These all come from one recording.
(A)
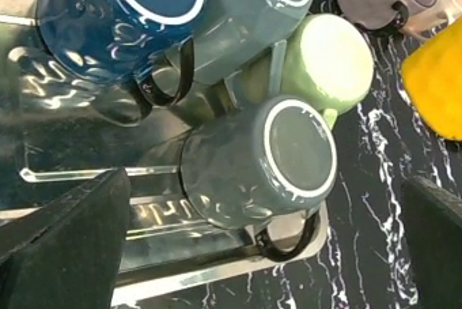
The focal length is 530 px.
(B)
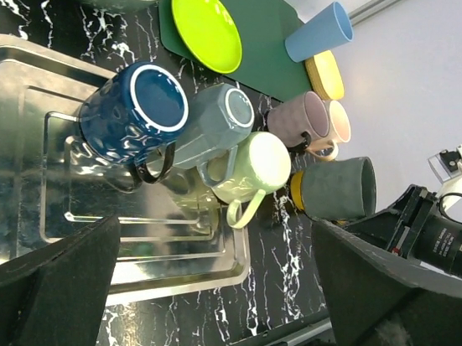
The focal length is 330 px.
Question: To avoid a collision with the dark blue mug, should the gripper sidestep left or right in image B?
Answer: Right.

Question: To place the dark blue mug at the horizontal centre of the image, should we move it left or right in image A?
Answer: Right.

